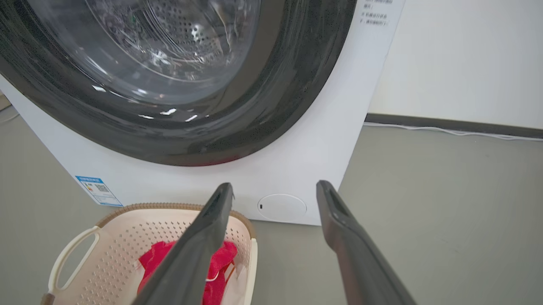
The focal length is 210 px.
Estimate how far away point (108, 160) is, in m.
0.427
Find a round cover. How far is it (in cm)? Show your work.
Pixel: (281, 208)
Edges: (258, 207), (306, 207)
Size in pixels = 306 - 258 = 48 px
Real size ≈ 11.5 cm
Distance from the camera = focal length * real size / size in pixels = 210 * 11.5 / 48 = 50.3 cm
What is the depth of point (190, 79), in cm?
31.7
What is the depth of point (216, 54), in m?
0.299
